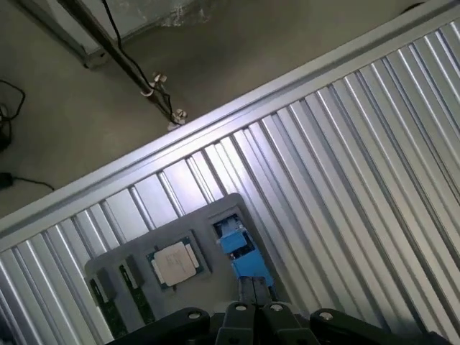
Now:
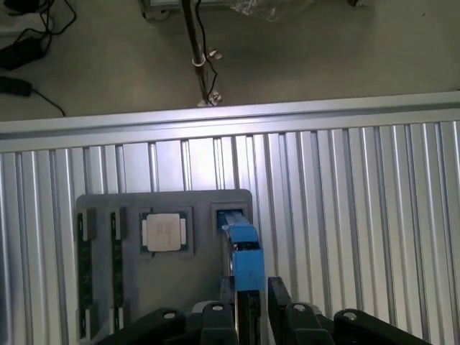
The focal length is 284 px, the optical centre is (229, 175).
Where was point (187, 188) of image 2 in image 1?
[181, 214]
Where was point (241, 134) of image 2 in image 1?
[209, 144]
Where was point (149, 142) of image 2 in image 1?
[128, 187]
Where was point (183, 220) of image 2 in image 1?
[188, 245]
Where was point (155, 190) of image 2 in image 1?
[153, 228]
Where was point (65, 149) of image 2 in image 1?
[55, 225]
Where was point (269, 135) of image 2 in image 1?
[235, 134]
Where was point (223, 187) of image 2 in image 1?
[212, 199]
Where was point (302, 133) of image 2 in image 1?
[263, 119]
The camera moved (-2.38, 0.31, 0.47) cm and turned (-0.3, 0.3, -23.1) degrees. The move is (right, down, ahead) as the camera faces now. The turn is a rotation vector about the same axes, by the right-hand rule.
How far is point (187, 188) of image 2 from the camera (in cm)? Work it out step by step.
Same point in image 1: (181, 214)
Lens distortion: small
Corrected for the turn = (181, 214) rotated by (0.3, -0.3, 23.1) degrees = (168, 190)
Disparity in x = 168 - 187 = -19 px
Pixels from centre = 168 - 229 = -61 px
Depth = (focal length × move right - pixels from centre × move ahead) / disparity = (284 × (-2.38) - (-61) × 0.47) / (-19) = (-675.92 - (-28.67)) / (-19) = -647.25 / (-19) = 34.1 cm
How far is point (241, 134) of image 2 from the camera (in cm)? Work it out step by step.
Same point in image 1: (209, 144)
Lens distortion: small
Corrected for the turn = (209, 144) rotated by (0.3, -0.3, 23.1) degrees = (222, 137)
Disparity in x = 222 - 241 = -19 px
Pixels from centre = 222 - 229 = -7 px
Depth = (focal length × move right - pixels from centre × move ahead) / disparity = (284 × (-2.38) - (-7) × 0.47) / (-19) = (-675.92 - (-3.29)) / (-19) = -672.63 / (-19) = 35.4 cm
